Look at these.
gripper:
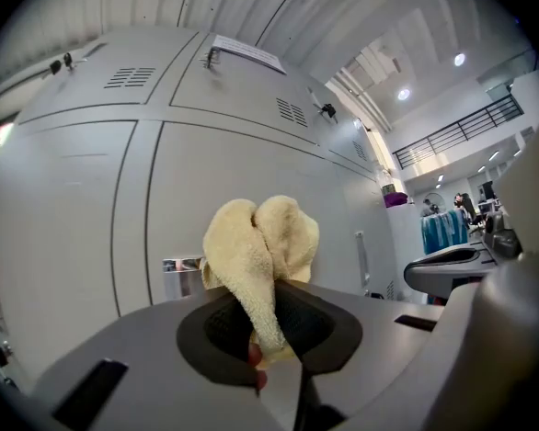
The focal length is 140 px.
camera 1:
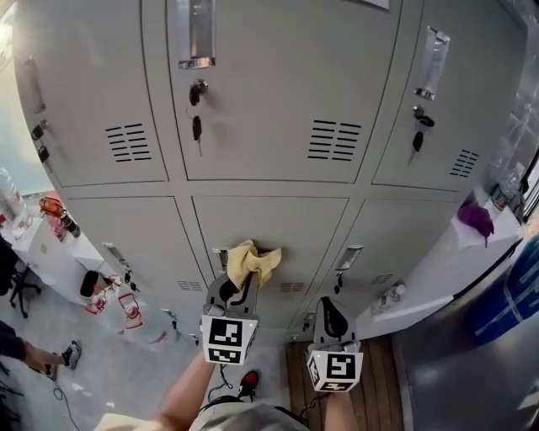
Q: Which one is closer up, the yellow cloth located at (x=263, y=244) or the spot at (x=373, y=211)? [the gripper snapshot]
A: the yellow cloth located at (x=263, y=244)
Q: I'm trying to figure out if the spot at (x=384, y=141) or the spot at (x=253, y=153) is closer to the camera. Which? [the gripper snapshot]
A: the spot at (x=253, y=153)
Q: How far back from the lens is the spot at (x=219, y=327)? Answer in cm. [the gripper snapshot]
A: 6.0 centimeters
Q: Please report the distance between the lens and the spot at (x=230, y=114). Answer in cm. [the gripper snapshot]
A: 15.9 centimeters
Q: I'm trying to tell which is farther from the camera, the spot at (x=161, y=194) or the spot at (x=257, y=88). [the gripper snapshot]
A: the spot at (x=257, y=88)
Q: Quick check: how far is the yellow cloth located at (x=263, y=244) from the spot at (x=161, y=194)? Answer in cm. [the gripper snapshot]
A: 9.8 centimeters
